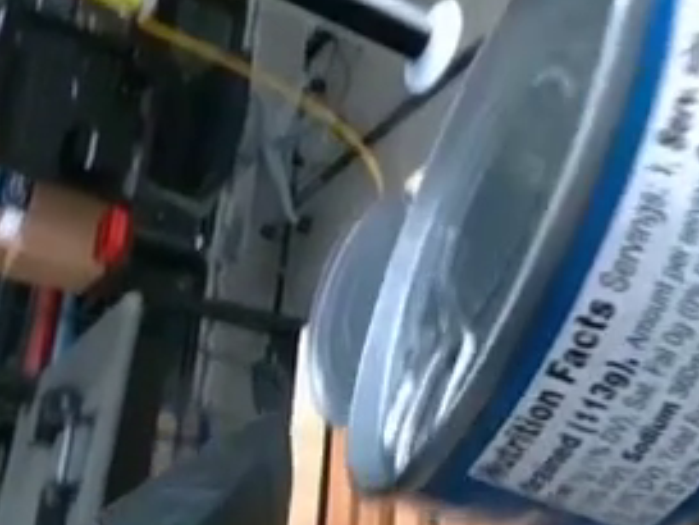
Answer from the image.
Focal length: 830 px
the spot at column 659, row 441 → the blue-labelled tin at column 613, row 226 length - 2.3 cm
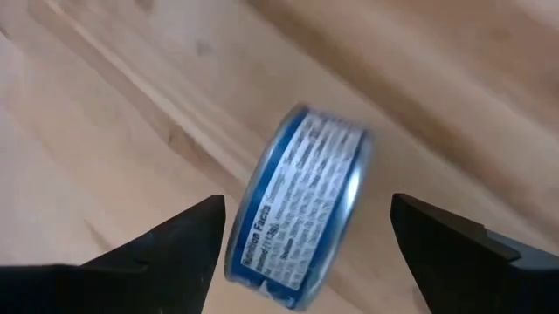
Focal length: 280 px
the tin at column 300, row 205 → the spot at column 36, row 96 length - 25.4 cm
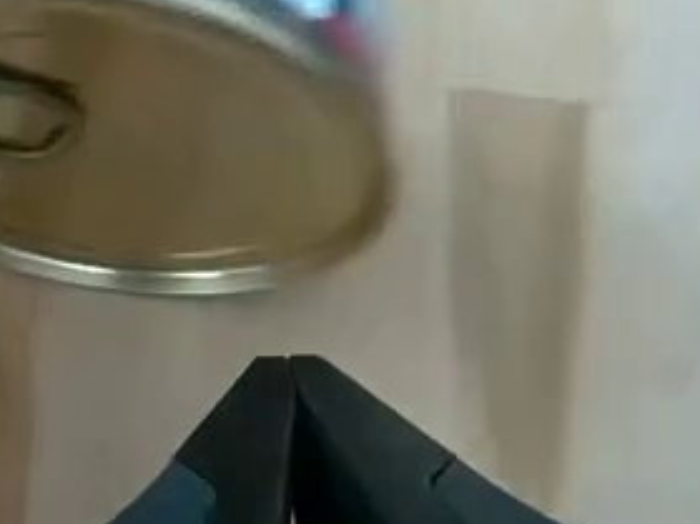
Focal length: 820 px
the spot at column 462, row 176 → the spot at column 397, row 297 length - 3.1 cm
